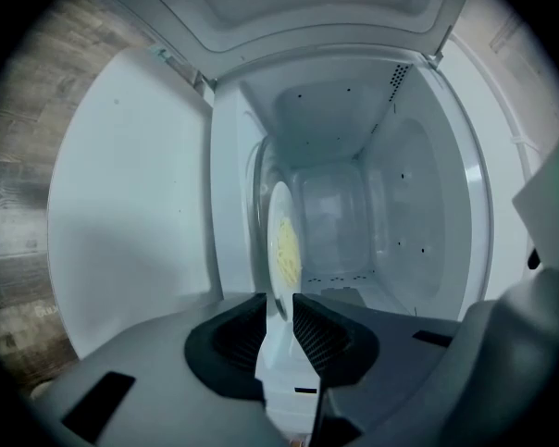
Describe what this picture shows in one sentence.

A gripper with black ribbed fingers holds a white plate with pale yellow food on it at the opening of a white microwave whose door is open.

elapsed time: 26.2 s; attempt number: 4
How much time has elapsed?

26.2 s

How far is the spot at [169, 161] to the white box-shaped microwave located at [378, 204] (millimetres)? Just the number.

326

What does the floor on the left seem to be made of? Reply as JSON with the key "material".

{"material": "wood or wood-look planks"}

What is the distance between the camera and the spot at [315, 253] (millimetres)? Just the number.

313

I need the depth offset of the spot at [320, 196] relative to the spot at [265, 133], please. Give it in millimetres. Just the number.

154

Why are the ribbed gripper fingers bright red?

The ribbed gripper fingers are black, not red.

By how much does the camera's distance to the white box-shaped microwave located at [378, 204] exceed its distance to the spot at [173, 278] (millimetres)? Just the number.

169

